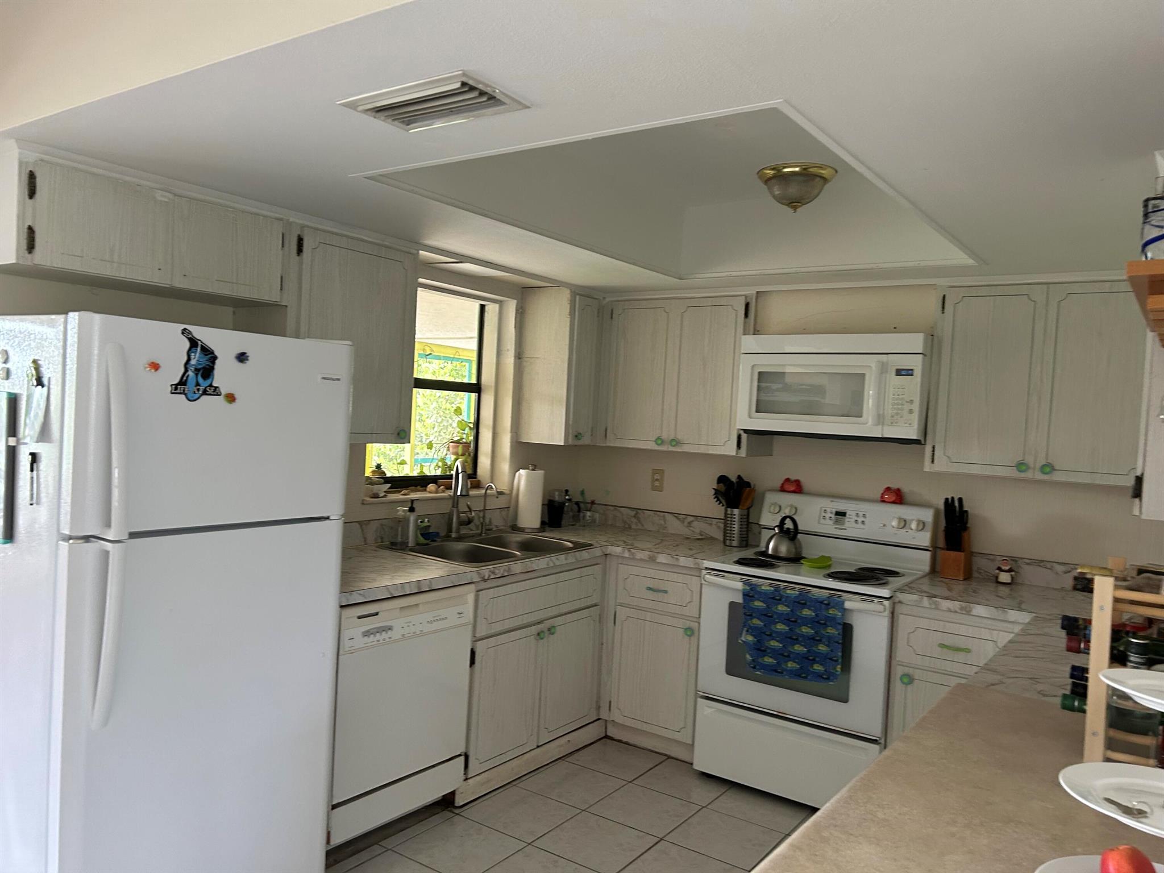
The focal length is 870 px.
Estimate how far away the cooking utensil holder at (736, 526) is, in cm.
411.5
